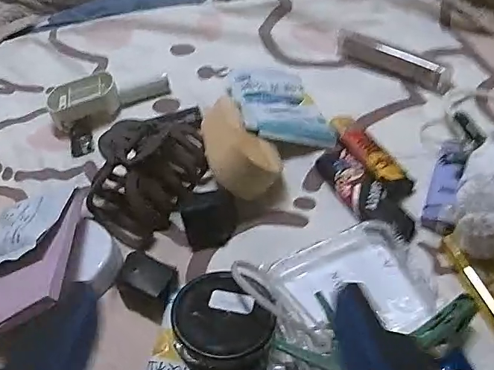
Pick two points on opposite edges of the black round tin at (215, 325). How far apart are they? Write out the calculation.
Physical size ≈ 5.2 cm
Edge pixels: (179, 289), (259, 368)
Size in the image = √((259 - 179)² + (368 - 289)²) = 112 px
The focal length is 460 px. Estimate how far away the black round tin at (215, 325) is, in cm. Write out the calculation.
Depth = focal length · physical size / size in the image = 460 · 5.2 / 112 = 21.4 cm
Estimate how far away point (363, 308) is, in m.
0.101
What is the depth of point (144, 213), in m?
0.260
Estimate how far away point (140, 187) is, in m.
0.263
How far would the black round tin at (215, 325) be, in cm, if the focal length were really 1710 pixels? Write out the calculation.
Depth = focal length · physical size / size in the image = 1710 · 5.2 / 112 = 79.4 cm
